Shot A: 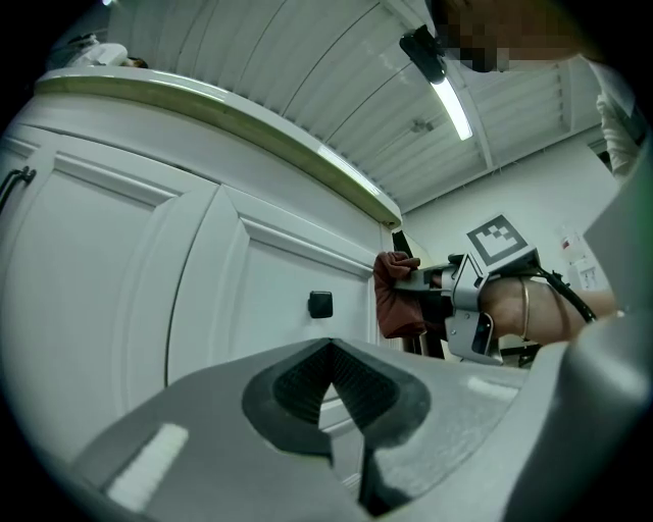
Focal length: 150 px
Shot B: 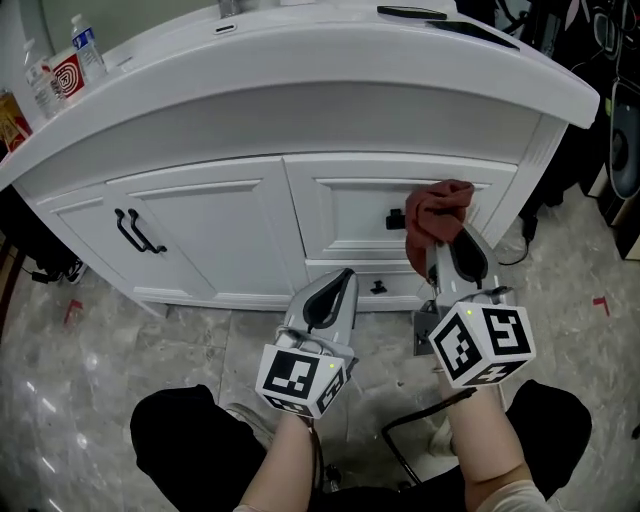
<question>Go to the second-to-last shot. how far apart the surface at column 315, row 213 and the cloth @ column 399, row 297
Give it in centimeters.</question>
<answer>18.0 cm</answer>
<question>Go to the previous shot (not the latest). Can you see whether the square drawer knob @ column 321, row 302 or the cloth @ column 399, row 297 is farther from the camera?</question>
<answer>The cloth</answer>
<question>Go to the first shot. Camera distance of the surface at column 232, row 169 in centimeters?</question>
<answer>15.5 cm</answer>
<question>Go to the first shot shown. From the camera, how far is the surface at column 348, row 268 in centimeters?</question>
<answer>23.6 cm</answer>
